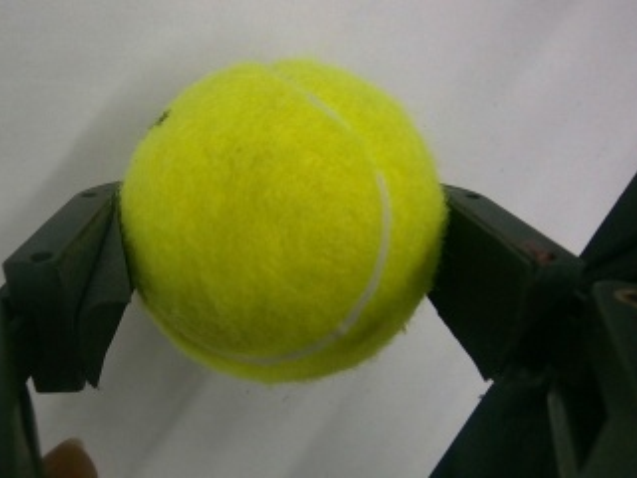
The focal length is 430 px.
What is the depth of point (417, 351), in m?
0.15
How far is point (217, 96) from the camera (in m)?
0.07
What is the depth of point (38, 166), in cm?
11.1
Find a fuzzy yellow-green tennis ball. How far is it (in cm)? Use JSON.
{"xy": [283, 212], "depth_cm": 6.0}
